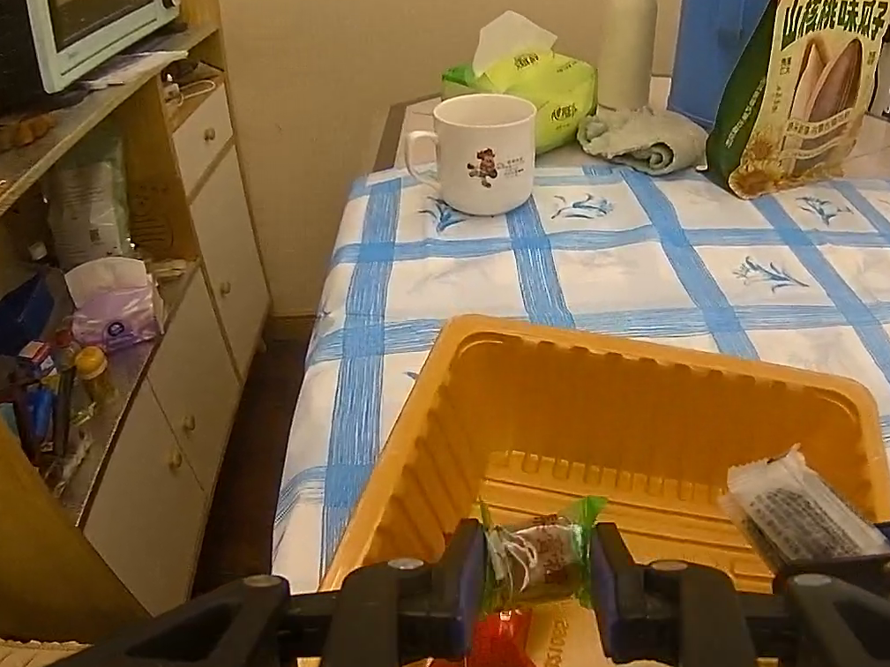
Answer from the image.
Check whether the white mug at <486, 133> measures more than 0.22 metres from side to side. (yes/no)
No.
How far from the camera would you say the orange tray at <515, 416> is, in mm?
330 millimetres.
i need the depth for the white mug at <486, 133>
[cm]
47.0 centimetres.
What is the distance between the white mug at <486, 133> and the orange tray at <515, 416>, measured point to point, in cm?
24.8 centimetres.
